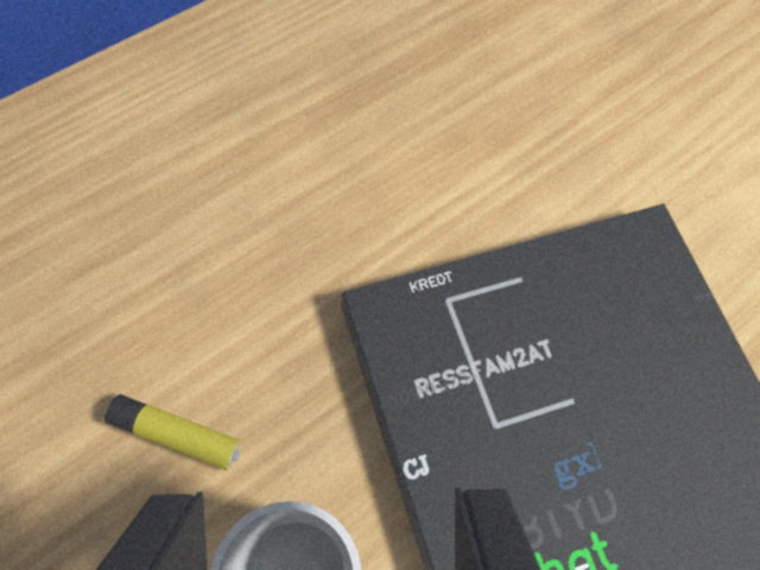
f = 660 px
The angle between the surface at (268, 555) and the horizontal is 0 degrees.
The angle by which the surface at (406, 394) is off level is 0 degrees.
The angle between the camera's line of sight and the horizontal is 68 degrees.
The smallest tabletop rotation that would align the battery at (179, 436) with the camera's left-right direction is 20 degrees.
